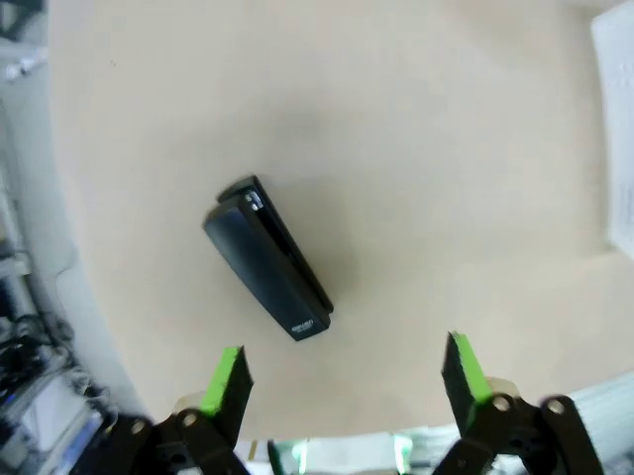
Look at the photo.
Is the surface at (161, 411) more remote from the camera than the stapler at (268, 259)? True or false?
True
